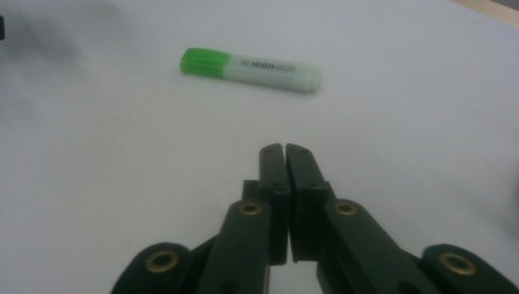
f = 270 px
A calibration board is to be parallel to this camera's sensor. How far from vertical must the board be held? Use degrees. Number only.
55

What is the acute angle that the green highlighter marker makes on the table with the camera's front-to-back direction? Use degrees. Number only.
78

